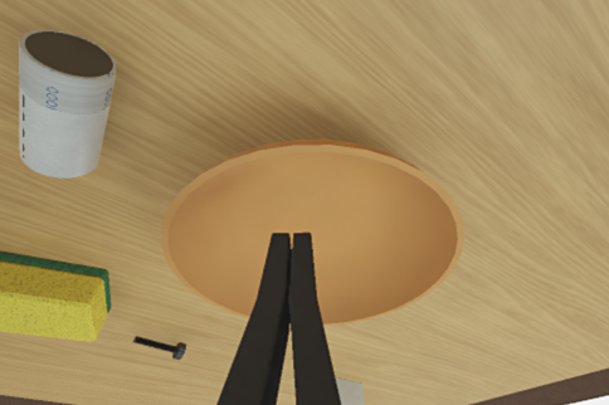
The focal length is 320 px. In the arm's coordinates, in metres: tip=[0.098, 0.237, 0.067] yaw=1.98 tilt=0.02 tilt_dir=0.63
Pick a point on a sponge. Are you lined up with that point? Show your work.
Sponge: at (14, 292)
Going straight down, the gripper lands at: (297, 168)
Error right in the picture: about -0.170 m
Error up in the picture: about -0.073 m
Picture right, in the arm's axes = (cos(yaw), sin(yaw)) = (cos(1.98), sin(1.98)) = (-0.398, 0.917)
Picture up, in the arm's axes = (-sin(yaw), cos(yaw)) = (-0.917, -0.398)
Move = error right * picture right + error up * picture up = -0.170 * (-0.398, 0.917) + (-0.073) * (-0.917, -0.398) = (0.135, -0.127) m
Target = tip + move = (0.098, 0.237) + (0.135, -0.127) = (0.233, 0.110) m
Distance to move = sqrt(0.135^2 + (-0.127)^2) = 0.185 m
Lined up (within 0.02 m)? 0.185 >= 0.02, so no
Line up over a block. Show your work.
Block: at (350, 395)
Going straight down, the gripper lands at: (297, 168)
Error right in the picture: about 0.044 m
Error up in the picture: about -0.338 m
Picture right, in the arm's axes = (cos(yaw), sin(yaw)) = (cos(1.98), sin(1.98)) = (-0.398, 0.917)
Picture up, in the arm's axes = (-sin(yaw), cos(yaw)) = (-0.917, -0.398)
Move = error right * picture right + error up * picture up = 0.044 * (-0.398, 0.917) + (-0.338) * (-0.917, -0.398) = (0.292, 0.175) m
Target = tip + move = (0.098, 0.237) + (0.292, 0.175) = (0.390, 0.412) m
Distance to move = sqrt(0.292^2 + 0.175^2) = 0.340 m
Already lined up (within 0.02 m)? 0.340 >= 0.02, so no
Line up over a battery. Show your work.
Battery: at (63, 102)
Going straight down, the gripper lands at: (297, 168)
Error right in the picture: about -0.075 m
Error up in the picture: about 0.048 m
Picture right, in the arm's axes = (cos(yaw), sin(yaw)) = (cos(1.98), sin(1.98)) = (-0.398, 0.917)
Picture up, in the arm's axes = (-sin(yaw), cos(yaw)) = (-0.917, -0.398)
Move = error right * picture right + error up * picture up = -0.075 * (-0.398, 0.917) + 0.048 * (-0.917, -0.398) = (-0.014, -0.088) m
Target = tip + move = (0.098, 0.237) + (-0.014, -0.088) = (0.084, 0.149) m
Distance to move = sqrt((-0.014)^2 + (-0.088)^2) = 0.089 m
Already lined up (within 0.02 m)? 0.089 >= 0.02, so no
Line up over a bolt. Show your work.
Bolt: at (160, 345)
Going straight down, the gripper lands at: (297, 168)
Error right in the picture: about -0.135 m
Error up in the picture: about -0.200 m
Picture right, in the arm's axes = (cos(yaw), sin(yaw)) = (cos(1.98), sin(1.98)) = (-0.398, 0.917)
Picture up, in the arm's axes = (-sin(yaw), cos(yaw)) = (-0.917, -0.398)
Move = error right * picture right + error up * picture up = -0.135 * (-0.398, 0.917) + (-0.200) * (-0.917, -0.398) = (0.237, -0.044) m
Target = tip + move = (0.098, 0.237) + (0.237, -0.044) = (0.335, 0.193) m
Distance to move = sqrt(0.237^2 + (-0.044)^2) = 0.241 m
Already lined up (within 0.02 m)? 0.241 >= 0.02, so no
